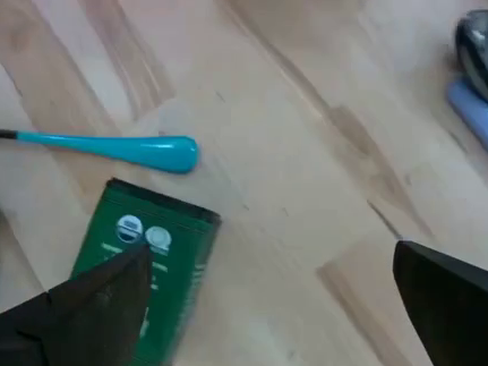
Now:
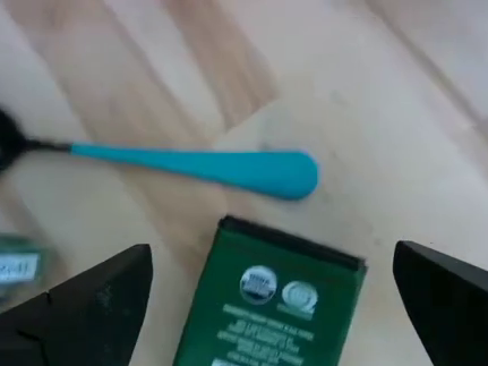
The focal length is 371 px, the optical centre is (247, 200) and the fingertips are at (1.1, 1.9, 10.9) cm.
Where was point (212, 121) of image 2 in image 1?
[123, 115]
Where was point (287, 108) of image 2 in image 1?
[181, 104]
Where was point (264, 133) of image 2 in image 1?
[162, 123]
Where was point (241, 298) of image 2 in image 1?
[117, 239]
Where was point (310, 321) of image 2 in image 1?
[166, 256]
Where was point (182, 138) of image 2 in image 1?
[101, 128]
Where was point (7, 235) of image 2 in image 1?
out of view
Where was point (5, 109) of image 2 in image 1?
out of view
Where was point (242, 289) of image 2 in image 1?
[118, 232]
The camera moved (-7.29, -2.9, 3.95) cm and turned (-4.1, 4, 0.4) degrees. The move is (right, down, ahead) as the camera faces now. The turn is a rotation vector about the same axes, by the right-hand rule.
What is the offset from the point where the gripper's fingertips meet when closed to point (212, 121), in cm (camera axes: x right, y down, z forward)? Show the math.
In image 1: (123, 115)
Lens distortion: small
With the camera's turn undone = (123, 115) rotated by (4.1, -4, -0.4) degrees = (90, 85)
Shift in x = 90 − 212 = -122 px
Pixels from centre = 90 − 247 = -157 px
Depth = (focal length × move right − pixels from centre × move ahead) ÷ shift = (371 × (-7.29) − (-157) × 3.95) ÷ (-122) = (-2704.59 − (-620.15)) ÷ (-122) = -2084.44 ÷ (-122) = 17.1 cm
Right of the camera = (x − centre x) × depth ÷ focal length = (212 − 247) × 17.1 ÷ 371 = -1.6 cm
Down from the camera = (y − centre y) × depth ÷ focal length = (121 − 200) × 17.1 ÷ 371 = -3.6 cm
Offset = (right, down, depth) − fingertips = (-1.6, -3.6, 17.1) − (1.1, 1.9, 10.9) = (-2.7, -5.5, 6.2) cm
Is that point where the fingertips would close? no
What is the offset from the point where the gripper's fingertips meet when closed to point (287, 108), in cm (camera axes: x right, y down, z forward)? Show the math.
In image 1: (181, 104)
Lens distortion: small
With the camera's turn undone = (181, 104) rotated by (4.1, -4, -0.4) degrees = (151, 74)
Shift in x = 151 − 287 = -136 px
Pixels from centre = 151 − 247 = -96 px
Depth = (focal length × move right − pixels from centre × move ahead) ÷ shift = (371 × (-7.29) − (-96) × 3.95) ÷ (-136) = (-2704.59 − (-379.2)) ÷ (-136) = -2325.39 ÷ (-136) = 17.1 cm
Right of the camera = (x − centre x) × depth ÷ focal length = (287 − 247) × 17.1 ÷ 371 = 1.8 cm
Down from the camera = (y − centre y) × depth ÷ focal length = (108 − 200) × 17.1 ÷ 371 = -4.2 cm
Offset = (right, down, depth) − fingertips = (1.8, -4.2, 17.1) − (1.1, 1.9, 10.9) = (0.7, -6.1, 6.2) cm
Is that point where the fingertips would close? no
